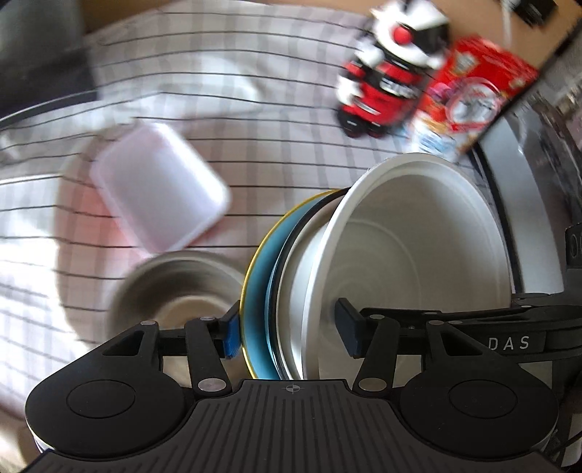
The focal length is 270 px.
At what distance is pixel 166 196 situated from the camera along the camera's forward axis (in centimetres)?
31.4

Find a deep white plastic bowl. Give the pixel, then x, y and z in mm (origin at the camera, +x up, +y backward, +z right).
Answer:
(411, 255), at (-10, -156, 73)

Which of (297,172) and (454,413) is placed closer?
(454,413)

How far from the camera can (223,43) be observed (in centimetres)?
29.7

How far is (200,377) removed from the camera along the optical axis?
61 mm

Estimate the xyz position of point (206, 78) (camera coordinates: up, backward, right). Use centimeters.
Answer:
(22.6, -31.9, -11.9)

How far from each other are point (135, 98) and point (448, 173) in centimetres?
40.5

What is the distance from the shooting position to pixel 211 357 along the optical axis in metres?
0.072

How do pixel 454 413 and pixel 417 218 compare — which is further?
pixel 417 218

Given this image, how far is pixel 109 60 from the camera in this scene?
10.05 inches

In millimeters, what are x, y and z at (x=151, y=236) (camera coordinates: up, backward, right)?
(4, -297, -168)

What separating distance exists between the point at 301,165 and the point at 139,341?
1.064ft

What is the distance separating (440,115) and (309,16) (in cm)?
23.0

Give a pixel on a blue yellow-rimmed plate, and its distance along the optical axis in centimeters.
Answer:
[256,291], 11.3 centimeters

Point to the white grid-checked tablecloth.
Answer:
(225, 91)

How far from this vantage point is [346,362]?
0.147 m

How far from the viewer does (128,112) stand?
31.7cm

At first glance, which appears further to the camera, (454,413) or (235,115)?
(235,115)

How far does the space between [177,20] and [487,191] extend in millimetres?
602

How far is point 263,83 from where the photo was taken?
33.9 centimetres
